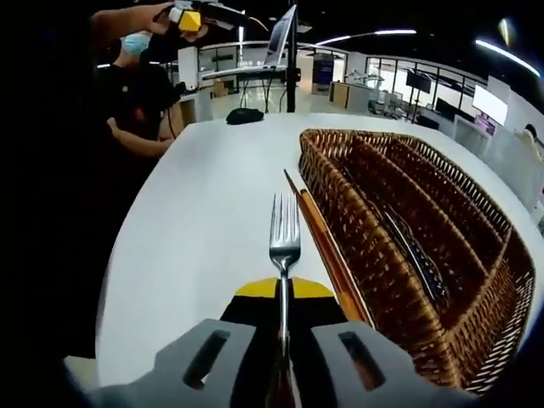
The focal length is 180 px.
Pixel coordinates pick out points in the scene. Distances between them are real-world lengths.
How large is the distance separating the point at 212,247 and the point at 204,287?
0.128ft

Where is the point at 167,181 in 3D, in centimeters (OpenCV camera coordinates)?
(-16.9, -2.5, 22.4)

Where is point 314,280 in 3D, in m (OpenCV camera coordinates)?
(0.026, 0.063, 0.127)

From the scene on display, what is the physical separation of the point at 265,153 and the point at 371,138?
0.175 meters

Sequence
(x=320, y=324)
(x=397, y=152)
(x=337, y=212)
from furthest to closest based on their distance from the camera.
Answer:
(x=397, y=152)
(x=337, y=212)
(x=320, y=324)

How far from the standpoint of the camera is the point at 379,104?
4.378 m

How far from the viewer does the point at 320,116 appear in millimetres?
499

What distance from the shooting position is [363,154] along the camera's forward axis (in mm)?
222

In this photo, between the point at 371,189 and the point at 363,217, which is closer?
the point at 363,217

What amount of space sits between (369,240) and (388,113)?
19.396ft

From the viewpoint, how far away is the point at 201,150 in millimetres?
303

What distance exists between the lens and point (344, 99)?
423.7cm

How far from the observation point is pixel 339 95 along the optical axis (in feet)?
14.472

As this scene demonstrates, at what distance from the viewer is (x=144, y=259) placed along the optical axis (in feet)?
0.411

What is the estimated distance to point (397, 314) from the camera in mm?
74

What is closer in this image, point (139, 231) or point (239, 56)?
point (139, 231)

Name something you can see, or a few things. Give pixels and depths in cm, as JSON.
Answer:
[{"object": "white table", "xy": [196, 221], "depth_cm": 16.9}, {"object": "fork", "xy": [284, 242], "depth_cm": 14.3}, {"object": "wicker tray", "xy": [357, 212], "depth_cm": 11.9}]

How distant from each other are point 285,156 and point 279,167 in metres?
0.037
